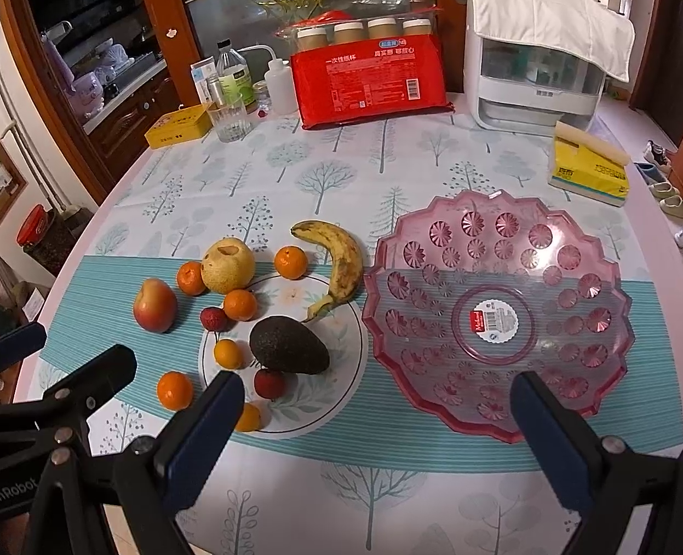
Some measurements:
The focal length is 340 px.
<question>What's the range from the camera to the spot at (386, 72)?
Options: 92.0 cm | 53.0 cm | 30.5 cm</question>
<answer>53.0 cm</answer>
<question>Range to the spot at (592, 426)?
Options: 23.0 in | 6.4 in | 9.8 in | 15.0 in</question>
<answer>9.8 in</answer>
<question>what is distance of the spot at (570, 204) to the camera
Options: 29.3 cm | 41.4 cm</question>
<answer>41.4 cm</answer>
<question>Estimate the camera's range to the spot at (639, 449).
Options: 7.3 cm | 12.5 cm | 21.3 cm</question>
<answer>21.3 cm</answer>
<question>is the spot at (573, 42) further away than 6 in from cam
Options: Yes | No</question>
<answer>Yes</answer>
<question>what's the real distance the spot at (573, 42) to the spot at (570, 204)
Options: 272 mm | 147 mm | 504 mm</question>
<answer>272 mm</answer>
